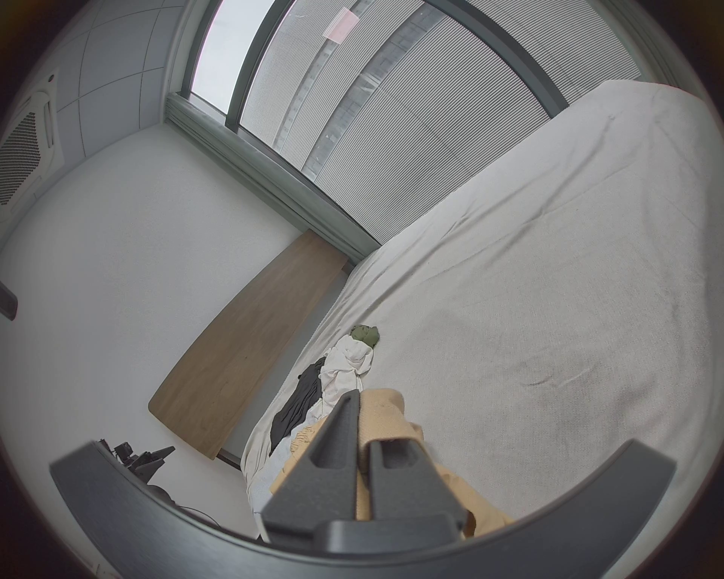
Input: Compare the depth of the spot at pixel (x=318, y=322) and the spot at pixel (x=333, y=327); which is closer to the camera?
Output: Pretty sure it's the spot at pixel (x=333, y=327).
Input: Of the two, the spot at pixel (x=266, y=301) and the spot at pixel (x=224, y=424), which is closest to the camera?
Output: Going with the spot at pixel (x=224, y=424).
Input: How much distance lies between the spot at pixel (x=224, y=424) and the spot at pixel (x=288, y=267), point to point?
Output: About 0.95 m.
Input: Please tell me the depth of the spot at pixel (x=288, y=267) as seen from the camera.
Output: Its depth is about 1.21 m.
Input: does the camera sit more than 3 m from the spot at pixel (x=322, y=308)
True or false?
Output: False.
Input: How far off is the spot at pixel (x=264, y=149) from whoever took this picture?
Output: Around 1.21 m.
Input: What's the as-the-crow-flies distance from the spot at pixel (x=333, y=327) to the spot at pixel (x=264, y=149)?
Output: Just about 1.43 m.
